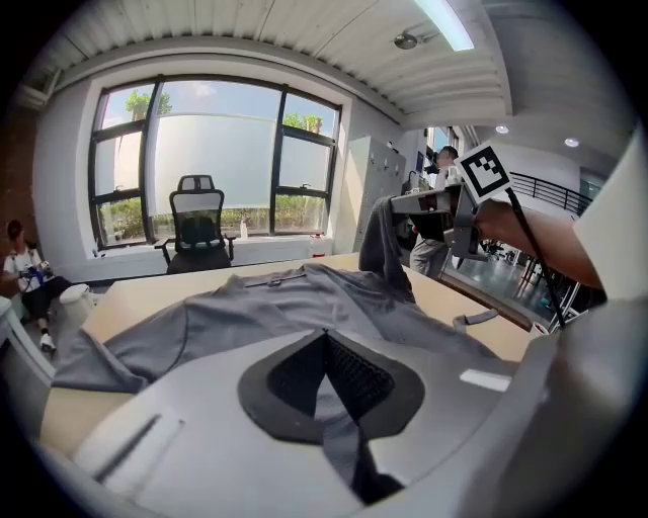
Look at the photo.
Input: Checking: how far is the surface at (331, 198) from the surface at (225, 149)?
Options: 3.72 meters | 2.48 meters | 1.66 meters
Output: 1.66 meters
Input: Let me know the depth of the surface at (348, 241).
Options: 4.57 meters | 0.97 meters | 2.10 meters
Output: 2.10 meters
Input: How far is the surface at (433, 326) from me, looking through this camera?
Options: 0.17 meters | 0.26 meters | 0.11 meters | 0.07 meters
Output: 0.26 meters
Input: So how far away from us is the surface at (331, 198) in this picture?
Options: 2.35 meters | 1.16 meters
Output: 2.35 meters
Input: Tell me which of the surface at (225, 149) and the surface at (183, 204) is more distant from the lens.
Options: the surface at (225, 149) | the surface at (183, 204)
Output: the surface at (225, 149)
